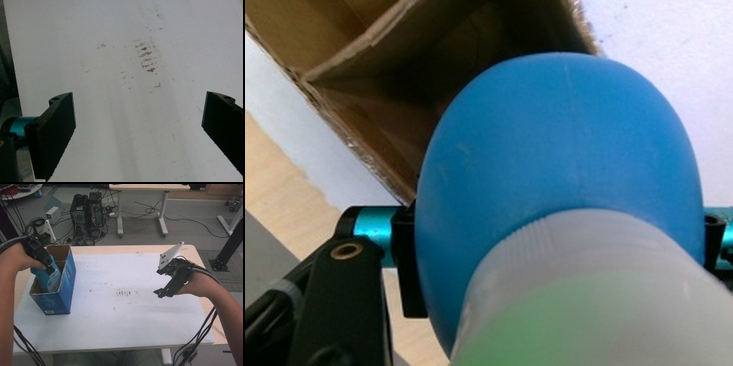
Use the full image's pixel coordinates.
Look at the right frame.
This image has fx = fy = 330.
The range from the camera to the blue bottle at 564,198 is 0.077m.
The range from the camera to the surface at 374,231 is 0.101m.
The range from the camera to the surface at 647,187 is 0.079m.
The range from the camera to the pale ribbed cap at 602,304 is 0.052m.
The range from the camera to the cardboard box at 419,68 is 0.278m.
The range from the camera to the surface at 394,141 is 0.160m.
